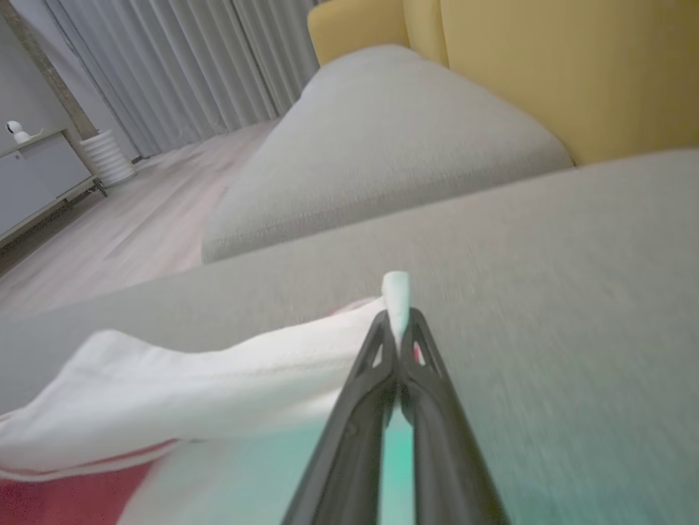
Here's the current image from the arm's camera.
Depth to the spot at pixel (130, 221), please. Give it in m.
2.08
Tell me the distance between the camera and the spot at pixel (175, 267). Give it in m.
1.37
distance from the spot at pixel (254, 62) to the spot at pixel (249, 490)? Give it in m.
3.73
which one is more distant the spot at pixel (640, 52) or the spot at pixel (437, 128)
spot at pixel (437, 128)
